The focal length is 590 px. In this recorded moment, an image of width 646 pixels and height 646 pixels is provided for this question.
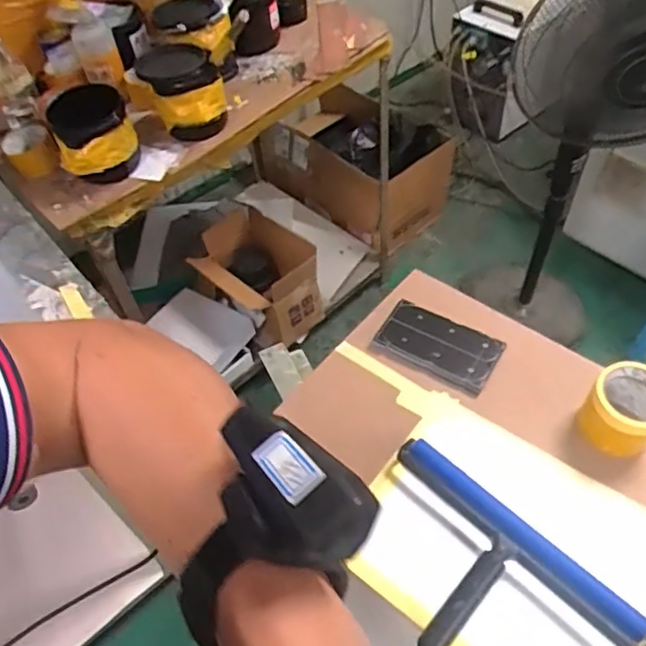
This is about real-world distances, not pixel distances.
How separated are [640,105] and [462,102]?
135.0 cm

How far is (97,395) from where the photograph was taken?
0.300m

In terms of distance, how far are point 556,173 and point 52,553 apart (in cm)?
149.0

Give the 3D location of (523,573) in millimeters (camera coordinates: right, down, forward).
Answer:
(218, 271, 644)

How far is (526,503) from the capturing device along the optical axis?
73.3cm

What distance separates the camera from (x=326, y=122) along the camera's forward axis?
2.177m

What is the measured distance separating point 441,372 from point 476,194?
5.268 ft

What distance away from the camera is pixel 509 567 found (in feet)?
2.133

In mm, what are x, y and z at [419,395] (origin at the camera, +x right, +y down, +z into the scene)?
(133, 99, 819)

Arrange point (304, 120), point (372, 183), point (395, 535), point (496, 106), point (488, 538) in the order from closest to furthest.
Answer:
point (488, 538) → point (395, 535) → point (372, 183) → point (304, 120) → point (496, 106)

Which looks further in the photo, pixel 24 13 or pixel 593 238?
pixel 593 238

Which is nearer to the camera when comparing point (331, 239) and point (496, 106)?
point (331, 239)

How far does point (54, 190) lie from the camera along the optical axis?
1.007 metres

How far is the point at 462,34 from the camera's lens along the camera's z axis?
225.8 centimetres

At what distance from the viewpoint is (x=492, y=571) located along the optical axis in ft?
2.082

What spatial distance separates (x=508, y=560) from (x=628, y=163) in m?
1.344

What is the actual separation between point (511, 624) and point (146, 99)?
103.5cm

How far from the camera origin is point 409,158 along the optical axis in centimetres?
186.5

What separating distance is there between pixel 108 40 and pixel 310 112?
1134mm

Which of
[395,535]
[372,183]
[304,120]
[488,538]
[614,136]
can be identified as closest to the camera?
[488,538]

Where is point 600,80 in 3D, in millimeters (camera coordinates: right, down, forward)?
(524, -457, 1121)

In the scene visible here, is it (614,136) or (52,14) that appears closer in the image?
(52,14)

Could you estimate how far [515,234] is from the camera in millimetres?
2122
